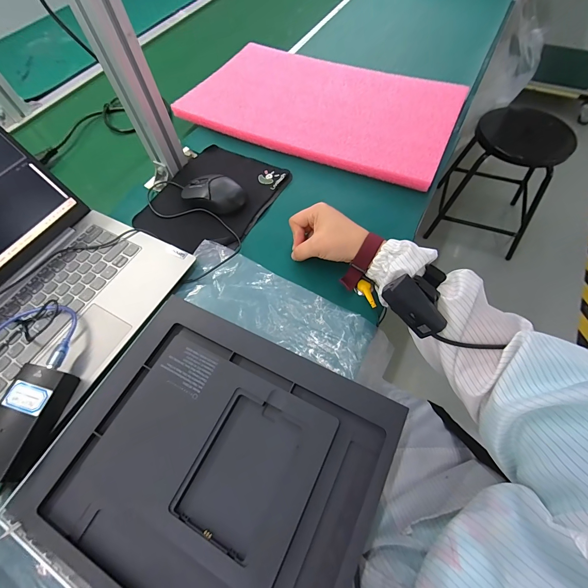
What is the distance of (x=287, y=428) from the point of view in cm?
29.1

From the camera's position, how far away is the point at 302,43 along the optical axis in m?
0.74

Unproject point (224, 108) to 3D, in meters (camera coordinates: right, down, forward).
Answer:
(-0.132, -0.350, 0.565)

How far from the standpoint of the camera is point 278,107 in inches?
22.51

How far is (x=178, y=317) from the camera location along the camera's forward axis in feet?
1.16

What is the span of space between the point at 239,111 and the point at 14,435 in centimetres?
57.9

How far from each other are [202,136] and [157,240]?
0.25 m

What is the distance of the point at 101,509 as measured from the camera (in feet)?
0.90

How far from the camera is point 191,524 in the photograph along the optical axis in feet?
0.86

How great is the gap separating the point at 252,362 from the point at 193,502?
0.440 feet

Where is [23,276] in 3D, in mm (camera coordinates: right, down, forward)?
(-373, -24, 413)

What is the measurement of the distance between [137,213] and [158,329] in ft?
0.75

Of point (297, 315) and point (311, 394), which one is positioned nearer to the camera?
point (311, 394)

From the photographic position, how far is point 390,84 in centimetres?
59.8

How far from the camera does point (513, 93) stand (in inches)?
41.67

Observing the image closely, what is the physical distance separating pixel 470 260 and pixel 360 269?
1.31 m

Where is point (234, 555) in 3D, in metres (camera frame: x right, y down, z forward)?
(-0.049, 0.218, 0.250)

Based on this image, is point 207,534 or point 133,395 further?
point 133,395

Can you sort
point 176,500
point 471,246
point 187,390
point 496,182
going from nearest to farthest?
point 176,500, point 187,390, point 496,182, point 471,246

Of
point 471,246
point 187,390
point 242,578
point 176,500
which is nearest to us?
point 242,578

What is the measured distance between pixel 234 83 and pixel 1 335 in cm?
58.6

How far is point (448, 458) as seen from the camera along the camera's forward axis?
0.46m

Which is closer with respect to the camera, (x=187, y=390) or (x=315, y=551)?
(x=315, y=551)
